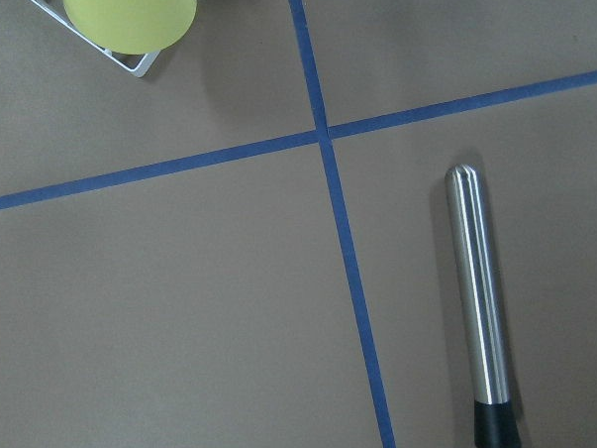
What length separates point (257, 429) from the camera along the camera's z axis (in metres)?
0.356

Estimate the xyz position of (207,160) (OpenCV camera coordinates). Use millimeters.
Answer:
(-70, -49, 354)

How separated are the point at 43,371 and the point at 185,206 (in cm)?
16.8

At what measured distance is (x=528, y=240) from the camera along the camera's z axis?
352mm

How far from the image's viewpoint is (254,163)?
35.4cm

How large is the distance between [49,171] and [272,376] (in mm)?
232

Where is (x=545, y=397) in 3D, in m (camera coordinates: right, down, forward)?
(0.190, 0.134, 0.354)

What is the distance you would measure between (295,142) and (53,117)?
0.186 metres

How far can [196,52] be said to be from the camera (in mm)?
353

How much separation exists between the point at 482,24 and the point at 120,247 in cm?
32.7

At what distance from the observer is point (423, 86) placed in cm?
35.2

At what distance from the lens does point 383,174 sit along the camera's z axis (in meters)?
0.353

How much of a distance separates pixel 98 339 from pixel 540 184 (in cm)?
36.0

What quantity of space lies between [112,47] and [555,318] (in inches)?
14.29

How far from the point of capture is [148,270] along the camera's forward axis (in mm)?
355

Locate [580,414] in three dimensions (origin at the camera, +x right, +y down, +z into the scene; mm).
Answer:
(219, 148, 353)

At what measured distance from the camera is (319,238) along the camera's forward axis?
0.354 meters

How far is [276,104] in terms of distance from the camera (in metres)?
0.353
